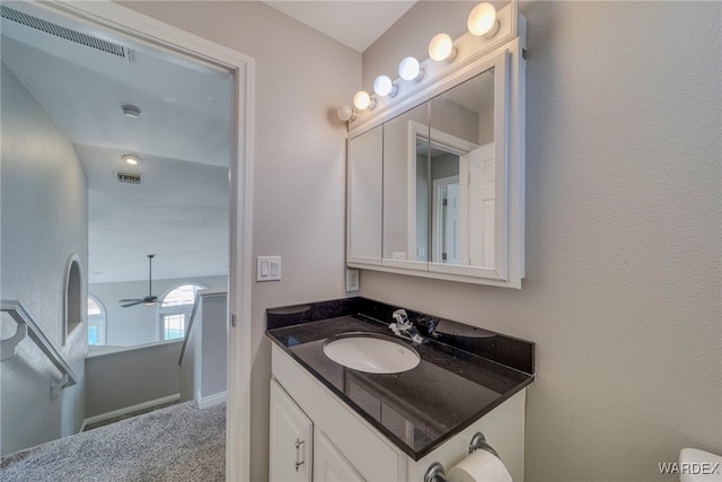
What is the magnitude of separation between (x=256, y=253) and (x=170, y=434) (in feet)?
5.13

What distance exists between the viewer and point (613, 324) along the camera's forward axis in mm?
720

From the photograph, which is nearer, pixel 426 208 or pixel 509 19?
pixel 509 19

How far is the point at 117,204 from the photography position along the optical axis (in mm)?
3879

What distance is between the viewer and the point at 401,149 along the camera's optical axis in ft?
4.21

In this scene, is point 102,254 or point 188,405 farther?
point 102,254

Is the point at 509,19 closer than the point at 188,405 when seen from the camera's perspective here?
Yes

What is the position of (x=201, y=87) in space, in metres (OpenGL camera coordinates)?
(-1.05, 1.00, -1.79)

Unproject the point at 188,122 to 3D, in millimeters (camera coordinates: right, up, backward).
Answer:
(-1427, 983, -2268)

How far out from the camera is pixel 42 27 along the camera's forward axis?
1265mm

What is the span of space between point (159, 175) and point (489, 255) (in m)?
3.86

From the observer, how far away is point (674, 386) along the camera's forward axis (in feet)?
2.08

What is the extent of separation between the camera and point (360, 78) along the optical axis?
1.59m

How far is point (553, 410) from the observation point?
2.74ft

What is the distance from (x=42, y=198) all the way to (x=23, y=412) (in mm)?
1497

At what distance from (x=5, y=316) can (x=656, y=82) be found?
116 inches

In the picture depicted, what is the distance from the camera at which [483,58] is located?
92cm

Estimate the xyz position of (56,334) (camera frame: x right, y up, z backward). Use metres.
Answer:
(-2.63, -0.81, -2.37)

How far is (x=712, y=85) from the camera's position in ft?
1.95

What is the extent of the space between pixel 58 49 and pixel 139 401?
4046mm

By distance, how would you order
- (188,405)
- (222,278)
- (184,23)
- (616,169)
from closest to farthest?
(616,169) < (184,23) < (188,405) < (222,278)

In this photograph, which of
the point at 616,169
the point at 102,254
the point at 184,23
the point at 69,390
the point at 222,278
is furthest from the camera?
the point at 222,278

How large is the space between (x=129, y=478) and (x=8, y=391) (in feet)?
3.02
